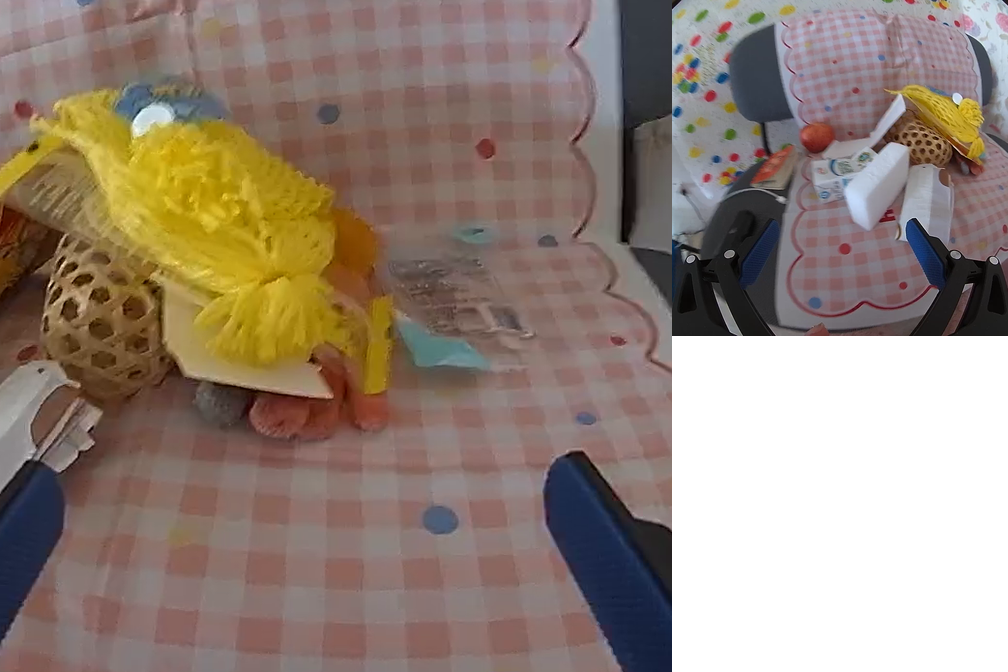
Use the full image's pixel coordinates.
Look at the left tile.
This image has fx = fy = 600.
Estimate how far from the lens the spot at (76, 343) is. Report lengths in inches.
About 10.3 inches

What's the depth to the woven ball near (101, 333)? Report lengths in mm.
About 262 millimetres

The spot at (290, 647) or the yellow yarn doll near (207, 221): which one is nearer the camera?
The spot at (290, 647)

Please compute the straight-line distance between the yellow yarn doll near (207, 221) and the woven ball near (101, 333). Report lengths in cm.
About 7.9 centimetres

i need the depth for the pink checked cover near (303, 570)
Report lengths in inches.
About 8.7 inches

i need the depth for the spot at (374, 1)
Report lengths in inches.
About 13.8 inches

